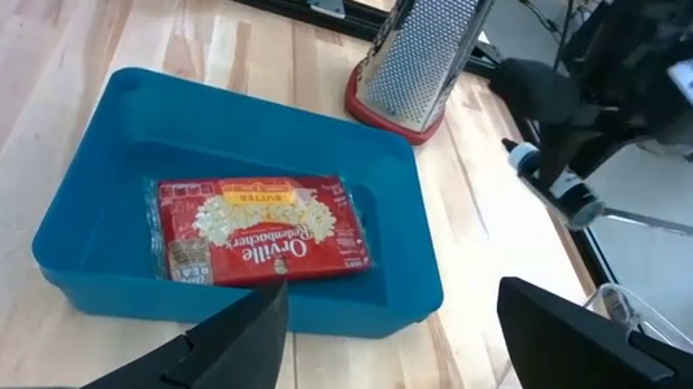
**Question:** can u tell if the red popcorn packet is left or right of gripper
A. left
B. right
**Answer:** A

**Question:** how much further forward from the gripper tips to the red popcorn packet
A. 21.5 centimeters
B. 12.1 centimeters
C. 6.8 centimeters
**Answer:** A

